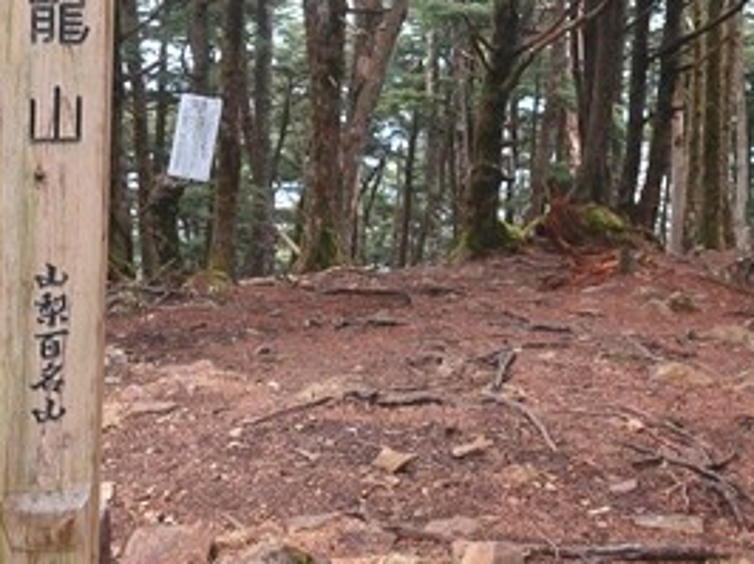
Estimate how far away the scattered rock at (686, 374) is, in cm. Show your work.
Opposite edges: (649, 369), (715, 380)
Physical size ≈ 38.5 cm
Apparent size = √((715 − 649)² + (380 − 369)²) = 67 px
Focal length ≈ 1100 px
Distance from the camera = focal length × physical size / apparent size = 1100 × 38.5 / 67 = 632.1 cm
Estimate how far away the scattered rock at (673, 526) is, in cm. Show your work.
Opposite edges: (633, 520), (704, 527)
Physical size ≈ 28.1 cm
Apparent size = √((704 − 633)² + (527 − 520)²) = 71 px
Distance from the camera = focal length × physical size / apparent size = 1100 × 28.1 / 71 = 435.4 cm
